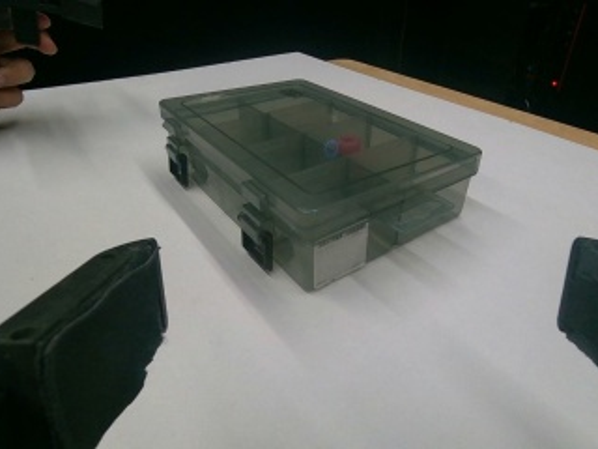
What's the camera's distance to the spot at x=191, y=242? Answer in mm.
The camera is 250 mm from the spot at x=191, y=242.

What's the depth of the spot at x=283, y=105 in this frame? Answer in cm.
Around 33.7 cm.

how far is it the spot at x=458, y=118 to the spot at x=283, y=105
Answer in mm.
That's roughly 195 mm.

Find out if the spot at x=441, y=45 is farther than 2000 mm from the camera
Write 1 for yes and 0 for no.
0

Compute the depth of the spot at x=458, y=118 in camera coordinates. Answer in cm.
It's roughly 41.4 cm from the lens.

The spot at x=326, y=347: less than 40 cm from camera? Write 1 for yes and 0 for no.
1

